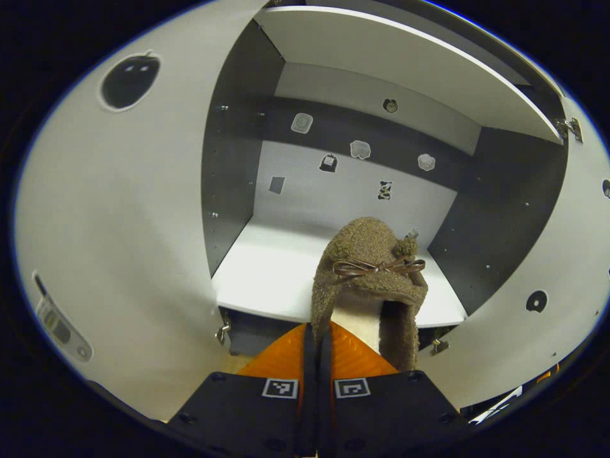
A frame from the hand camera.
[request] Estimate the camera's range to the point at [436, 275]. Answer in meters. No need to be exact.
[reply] About 0.41 meters from the camera.
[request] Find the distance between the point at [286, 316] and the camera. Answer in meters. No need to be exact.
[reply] It's roughly 0.27 meters from the lens.
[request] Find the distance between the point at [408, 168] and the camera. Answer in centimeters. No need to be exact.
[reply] That's 40 centimeters.
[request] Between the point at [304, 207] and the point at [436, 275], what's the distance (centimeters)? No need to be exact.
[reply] My estimate is 38 centimeters.
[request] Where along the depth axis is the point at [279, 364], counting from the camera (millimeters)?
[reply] Roughly 77 millimeters.
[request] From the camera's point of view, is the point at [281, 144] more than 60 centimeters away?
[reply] no
